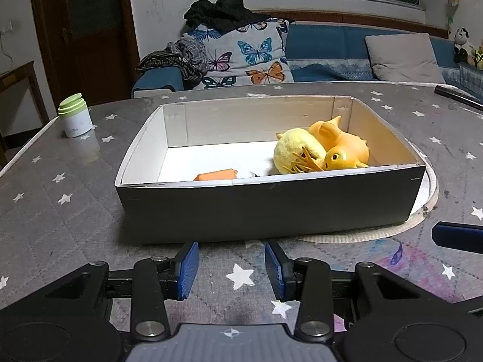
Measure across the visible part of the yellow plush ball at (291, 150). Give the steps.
Actual span ≈ 5.4 cm
Edges: (274, 153), (322, 146)
Apparent span = √((322 - 274)² + (153 - 146)²) = 49 px
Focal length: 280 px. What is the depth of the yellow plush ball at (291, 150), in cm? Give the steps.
Distance = focal length · actual span / apparent span = 280 · 5.4 / 49 = 30.9 cm
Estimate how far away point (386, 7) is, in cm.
207.9
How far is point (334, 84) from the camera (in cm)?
63.5
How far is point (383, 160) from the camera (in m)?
0.298
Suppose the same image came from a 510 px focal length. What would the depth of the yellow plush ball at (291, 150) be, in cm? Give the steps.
Distance = focal length · actual span / apparent span = 510 · 5.4 / 49 = 56.2 cm
